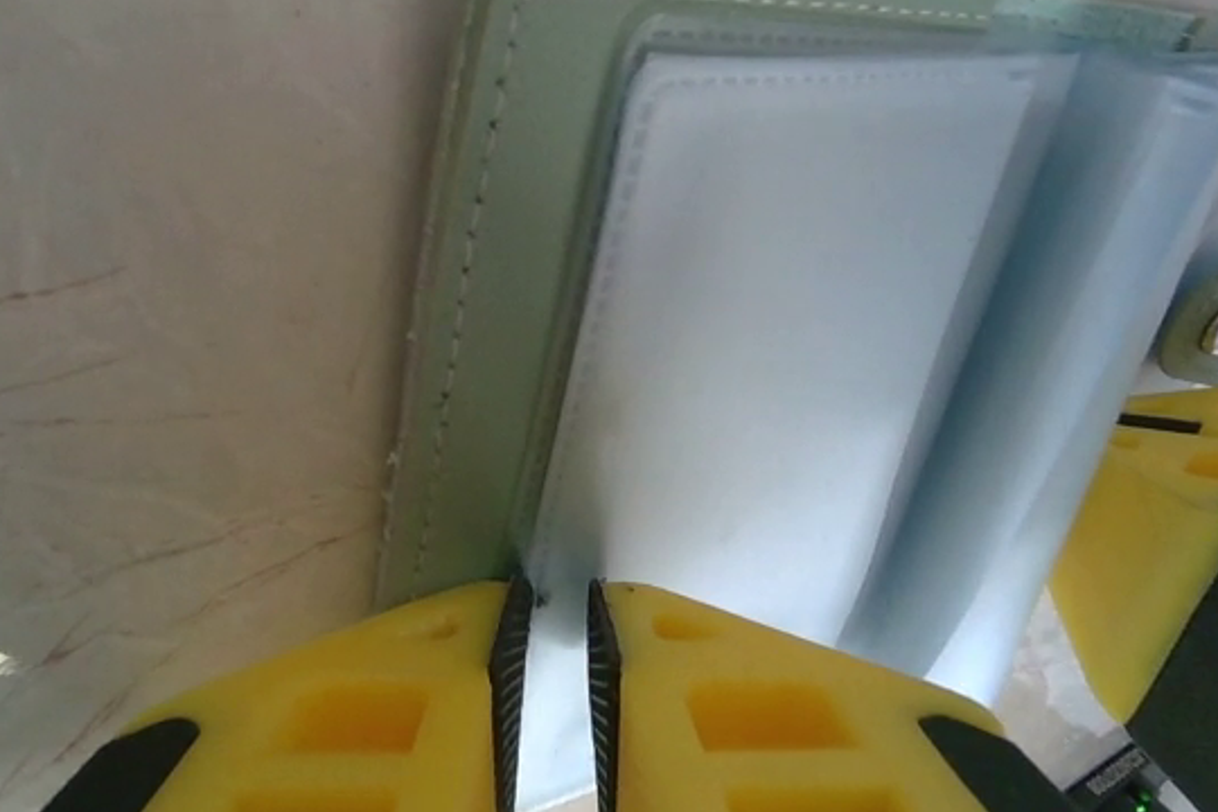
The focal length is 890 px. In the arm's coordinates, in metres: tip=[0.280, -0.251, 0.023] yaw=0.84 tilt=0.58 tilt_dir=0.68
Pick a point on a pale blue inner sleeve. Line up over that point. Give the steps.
Pale blue inner sleeve: pixel (810, 334)
Where the gripper would land: (549, 618)
Gap right in the image ≈ 0.033 m
Gap up in the image ≈ 0.025 m
Image right, in the arm's axes = (cos(yaw), sin(yaw)) = (cos(0.84), sin(0.84)) = (0.667, 0.745)
Image up, in the arm's axes = (-sin(yaw), cos(yaw)) = (-0.745, 0.667)
Move = gap right * image right + gap up * image up = 0.033 * (0.667, 0.745) + 0.025 * (-0.745, 0.667) = (0.003, 0.041) m
Goal = tip + move = (0.280, -0.251) + (0.003, 0.041) = (0.283, -0.210) m
Distance to move = sqrt(0.003^2 + 0.041^2) = 0.041 m
Already lined up (within 0.02 m)? 0.041 >= 0.02, so no
